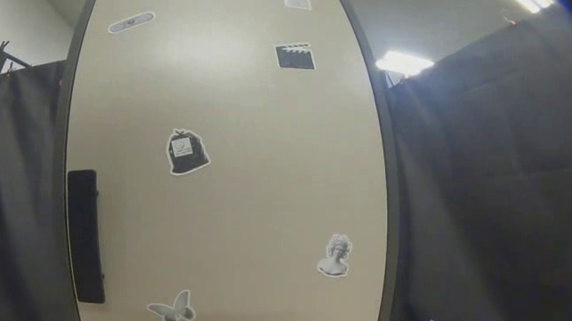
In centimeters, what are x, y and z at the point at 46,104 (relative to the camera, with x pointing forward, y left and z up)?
(73.7, 77.7, 27.4)

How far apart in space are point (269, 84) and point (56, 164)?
0.256 m

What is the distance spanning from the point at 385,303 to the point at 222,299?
19.8 cm

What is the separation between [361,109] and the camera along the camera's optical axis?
338 mm

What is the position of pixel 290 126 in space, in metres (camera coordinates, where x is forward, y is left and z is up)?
(0.315, -0.006, 0.042)

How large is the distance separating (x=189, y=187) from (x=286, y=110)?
0.139 m

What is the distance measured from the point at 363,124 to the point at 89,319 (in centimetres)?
40.5

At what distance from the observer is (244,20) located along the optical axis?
33.1 cm

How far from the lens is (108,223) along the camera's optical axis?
0.250 metres

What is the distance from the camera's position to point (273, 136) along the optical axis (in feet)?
1.013

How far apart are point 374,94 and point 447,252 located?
2.462 feet

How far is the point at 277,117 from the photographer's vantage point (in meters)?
0.314

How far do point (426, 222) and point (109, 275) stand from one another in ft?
3.041

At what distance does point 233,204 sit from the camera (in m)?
0.285

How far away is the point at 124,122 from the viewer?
0.275m

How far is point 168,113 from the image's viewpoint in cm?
28.8

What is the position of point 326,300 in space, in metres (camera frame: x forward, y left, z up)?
(0.287, -0.052, -0.172)

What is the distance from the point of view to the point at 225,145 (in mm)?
295

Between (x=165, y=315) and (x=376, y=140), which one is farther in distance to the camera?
(x=376, y=140)
